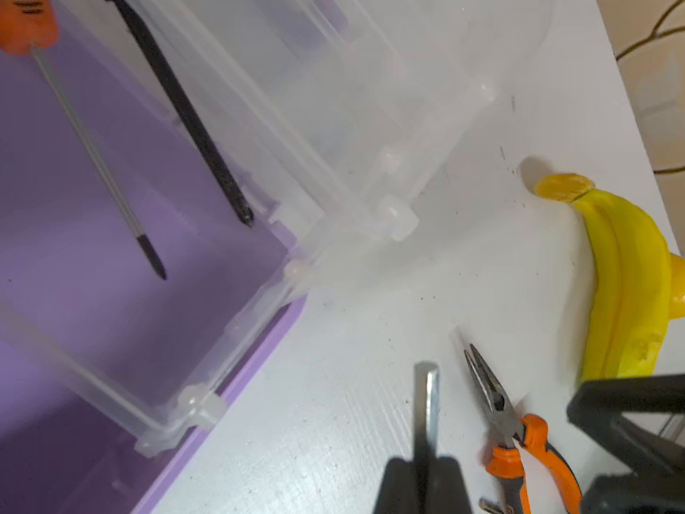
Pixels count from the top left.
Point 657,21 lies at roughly 445 millimeters from the camera.
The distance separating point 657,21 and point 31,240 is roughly 562 millimeters.
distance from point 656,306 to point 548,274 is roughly 82 millimeters
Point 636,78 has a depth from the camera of 485 millimeters.
